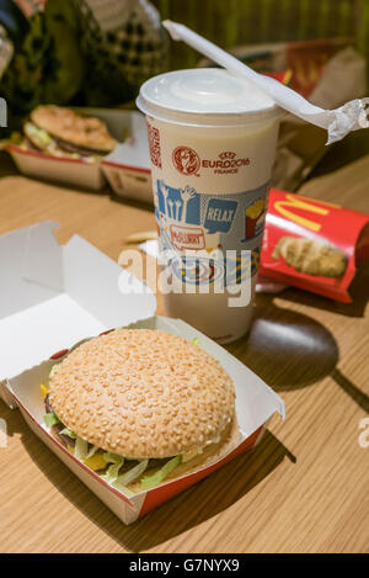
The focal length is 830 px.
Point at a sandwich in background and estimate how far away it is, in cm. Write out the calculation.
Location: (67, 133)
Edge pixels: (23, 126), (116, 143)
Span in the image = √((116 − 23)² + (143 − 126)²) = 95 px
Real span ≈ 9.8 cm
Distance from the camera = focal length × real span / span in the image = 830 × 9.8 / 95 = 85.6 cm
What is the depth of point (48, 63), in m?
0.93
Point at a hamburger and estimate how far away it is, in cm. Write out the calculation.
Location: (140, 408)
Edge pixels: (44, 393), (234, 420)
Span in the image = √((234 − 44)² + (420 − 393)²) = 192 px
Real span ≈ 11.4 cm
Distance from the camera = focal length × real span / span in the image = 830 × 11.4 / 192 = 49.3 cm
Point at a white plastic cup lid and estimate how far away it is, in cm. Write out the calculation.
Location: (204, 99)
Edge pixels: (139, 94), (279, 109)
Span in the image = √((279 − 139)² + (109 − 94)²) = 141 px
Real span ≈ 9.0 cm
Distance from the camera = focal length × real span / span in the image = 830 × 9.0 / 141 = 53.0 cm
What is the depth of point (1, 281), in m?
0.65
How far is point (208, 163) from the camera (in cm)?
52.1
